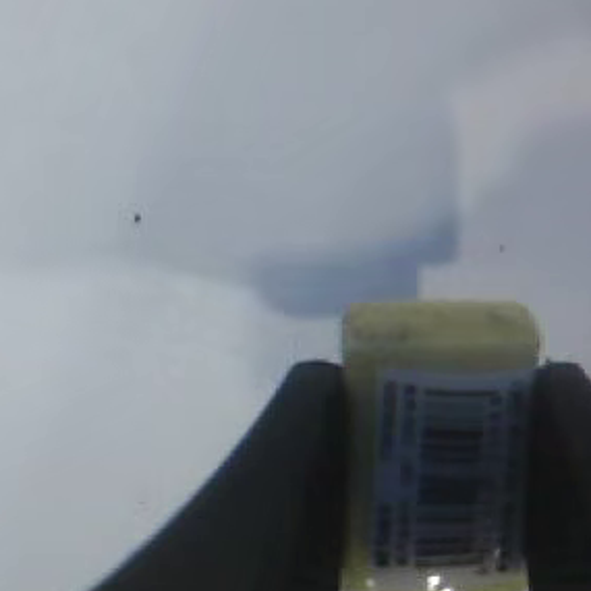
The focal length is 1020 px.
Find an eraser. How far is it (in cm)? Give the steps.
Pixel: (438, 448)
Edges: (351, 453), (527, 453)
Size in the image = 527 - 351 = 176 px
Physical size: about 1.9 cm
Distance from the camera = focal length * physical size / size in the image = 1020 * 1.9 / 176 = 11.0 cm
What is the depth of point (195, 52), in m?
0.14
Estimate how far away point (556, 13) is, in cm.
15.1
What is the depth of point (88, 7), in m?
0.14
